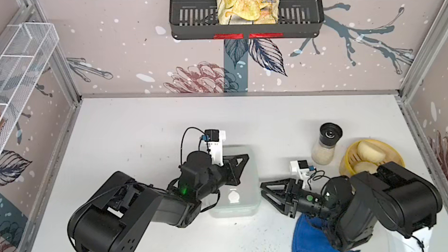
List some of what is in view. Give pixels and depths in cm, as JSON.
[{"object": "salt grinder black top", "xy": [330, 133], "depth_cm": 97.7}]
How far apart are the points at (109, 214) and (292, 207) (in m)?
0.477
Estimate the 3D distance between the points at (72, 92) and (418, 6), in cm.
117.4
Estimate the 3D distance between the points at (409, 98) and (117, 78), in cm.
105.1
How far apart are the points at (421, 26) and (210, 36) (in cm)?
69.2
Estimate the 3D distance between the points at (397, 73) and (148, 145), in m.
0.899
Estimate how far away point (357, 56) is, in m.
1.195
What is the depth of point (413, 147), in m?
1.089
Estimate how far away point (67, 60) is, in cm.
116.9
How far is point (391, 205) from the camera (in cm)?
56.1
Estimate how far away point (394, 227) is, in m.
0.567
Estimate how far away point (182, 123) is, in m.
1.200
